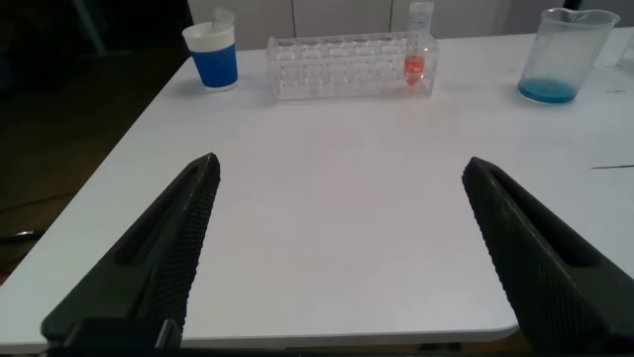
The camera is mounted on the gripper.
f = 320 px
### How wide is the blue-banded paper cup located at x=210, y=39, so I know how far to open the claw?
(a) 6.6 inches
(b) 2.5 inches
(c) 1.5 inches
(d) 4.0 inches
b

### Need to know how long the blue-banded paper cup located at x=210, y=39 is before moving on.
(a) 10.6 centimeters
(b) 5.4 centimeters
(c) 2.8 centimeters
a

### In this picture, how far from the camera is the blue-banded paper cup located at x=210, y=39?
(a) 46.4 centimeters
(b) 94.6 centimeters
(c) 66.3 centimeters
a

